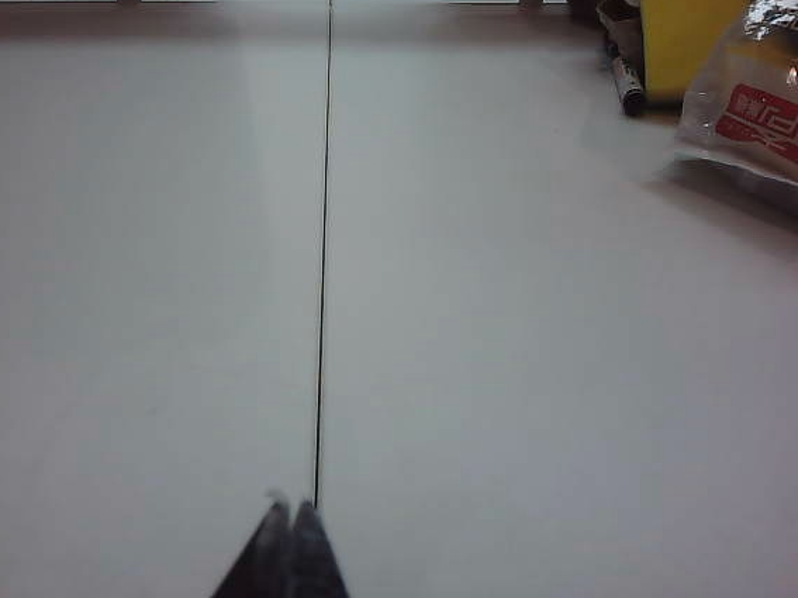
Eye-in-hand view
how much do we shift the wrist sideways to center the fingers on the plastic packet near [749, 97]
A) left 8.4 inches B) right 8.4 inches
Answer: B
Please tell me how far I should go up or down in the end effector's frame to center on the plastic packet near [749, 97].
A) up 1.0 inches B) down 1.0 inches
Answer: B
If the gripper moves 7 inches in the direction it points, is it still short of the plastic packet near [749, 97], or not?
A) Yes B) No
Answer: A
